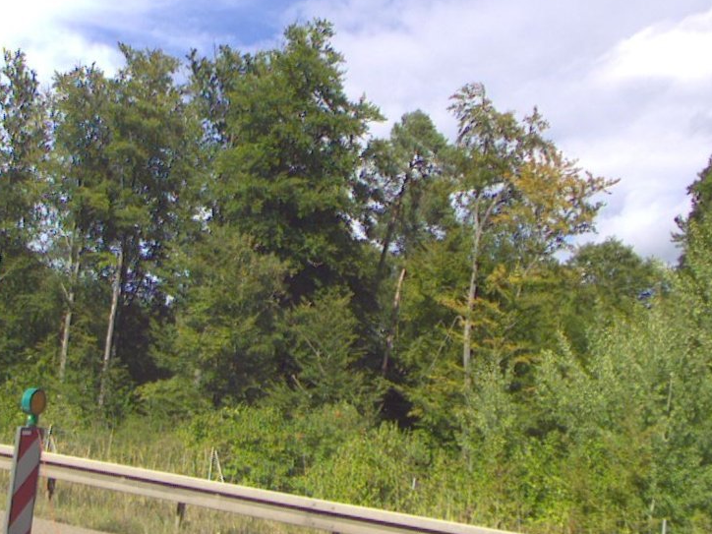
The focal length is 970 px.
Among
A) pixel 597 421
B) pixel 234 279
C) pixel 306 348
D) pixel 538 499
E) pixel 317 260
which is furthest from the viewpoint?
pixel 317 260

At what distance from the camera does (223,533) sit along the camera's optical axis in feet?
37.2

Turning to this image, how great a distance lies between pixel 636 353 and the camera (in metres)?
26.7

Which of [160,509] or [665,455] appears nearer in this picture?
[160,509]

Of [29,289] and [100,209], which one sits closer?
[100,209]

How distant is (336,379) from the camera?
135 ft

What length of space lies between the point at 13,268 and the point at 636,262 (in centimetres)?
4343

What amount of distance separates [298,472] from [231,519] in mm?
10735

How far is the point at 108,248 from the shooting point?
74424mm

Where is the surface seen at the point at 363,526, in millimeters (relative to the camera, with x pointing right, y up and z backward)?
(79, -2587, -10031)

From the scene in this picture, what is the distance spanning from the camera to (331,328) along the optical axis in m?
43.4

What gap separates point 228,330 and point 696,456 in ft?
78.1

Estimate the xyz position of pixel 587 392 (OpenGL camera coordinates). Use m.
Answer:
(6.13, -3.33, -27.52)

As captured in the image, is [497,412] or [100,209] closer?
[497,412]

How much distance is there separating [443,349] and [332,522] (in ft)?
171

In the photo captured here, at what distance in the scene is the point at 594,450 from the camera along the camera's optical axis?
24924 mm

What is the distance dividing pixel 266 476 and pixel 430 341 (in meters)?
37.7

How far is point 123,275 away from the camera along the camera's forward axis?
7579cm

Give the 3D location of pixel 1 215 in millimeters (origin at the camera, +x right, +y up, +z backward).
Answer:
(-26363, 3965, -70368)

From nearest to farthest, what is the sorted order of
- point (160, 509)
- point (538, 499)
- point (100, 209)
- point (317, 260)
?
point (160, 509), point (538, 499), point (317, 260), point (100, 209)

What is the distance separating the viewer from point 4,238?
231 ft

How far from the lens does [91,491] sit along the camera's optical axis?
43.2 ft

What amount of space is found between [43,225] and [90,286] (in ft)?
17.8
